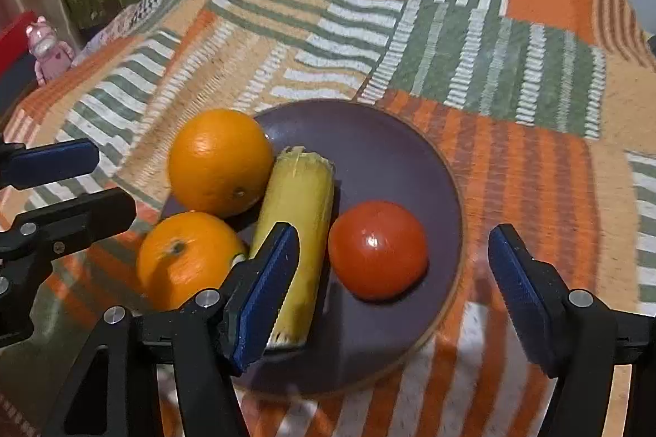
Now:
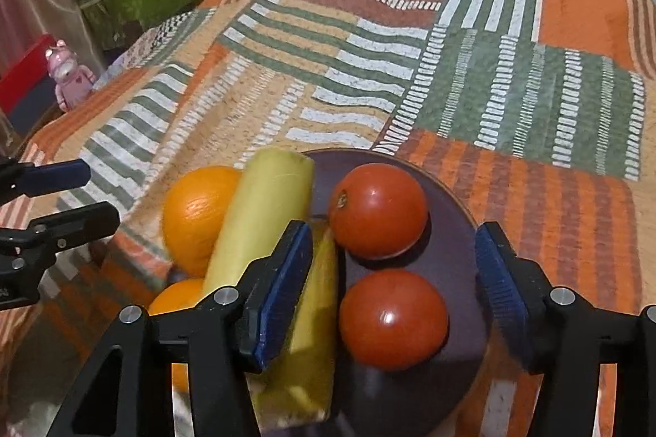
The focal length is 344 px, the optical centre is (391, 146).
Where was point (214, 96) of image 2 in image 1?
[202, 56]
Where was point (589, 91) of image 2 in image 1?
[551, 61]
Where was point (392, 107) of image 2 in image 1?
[368, 69]
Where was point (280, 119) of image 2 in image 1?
[264, 78]
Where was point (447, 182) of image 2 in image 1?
[420, 130]
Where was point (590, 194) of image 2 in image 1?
[550, 145]
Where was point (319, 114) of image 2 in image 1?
[300, 74]
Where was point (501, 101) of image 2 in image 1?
[469, 67]
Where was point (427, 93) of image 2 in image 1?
[401, 58]
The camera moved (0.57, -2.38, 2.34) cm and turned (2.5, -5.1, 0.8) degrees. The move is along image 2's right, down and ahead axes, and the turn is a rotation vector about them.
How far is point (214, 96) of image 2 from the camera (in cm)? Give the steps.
In image 1: (202, 56)
Lens distortion: too large to triangulate
Estimated depth ~ 26.7 cm
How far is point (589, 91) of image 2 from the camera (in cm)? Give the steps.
In image 1: (551, 61)
Lens distortion: too large to triangulate
Estimated depth ~ 26.7 cm
